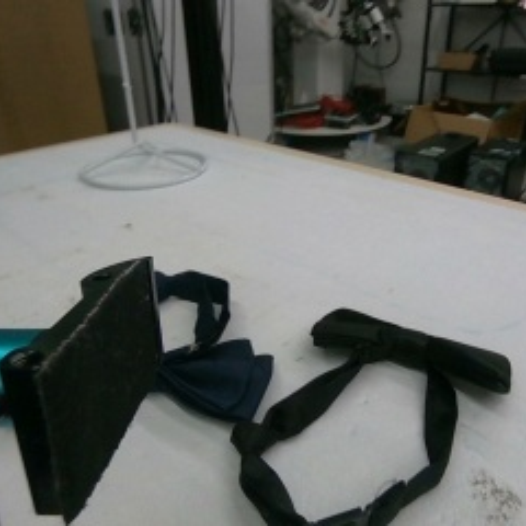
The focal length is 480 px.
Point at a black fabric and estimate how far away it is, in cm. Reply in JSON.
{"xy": [378, 340], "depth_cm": 23.3}
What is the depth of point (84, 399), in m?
0.070
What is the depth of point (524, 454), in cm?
19.2
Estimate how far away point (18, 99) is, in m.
1.696
